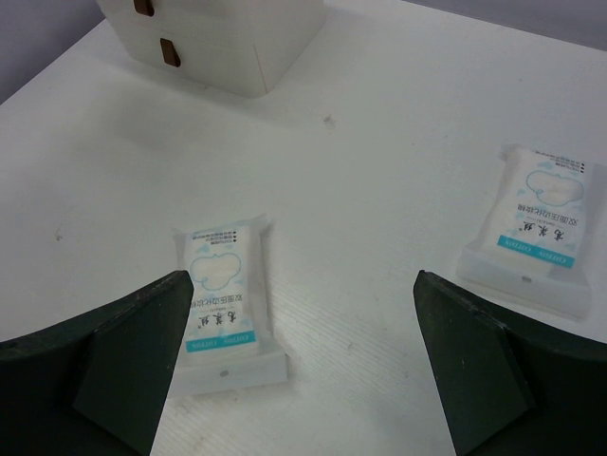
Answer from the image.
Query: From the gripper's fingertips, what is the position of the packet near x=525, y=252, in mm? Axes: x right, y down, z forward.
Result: [198, 2, 176]
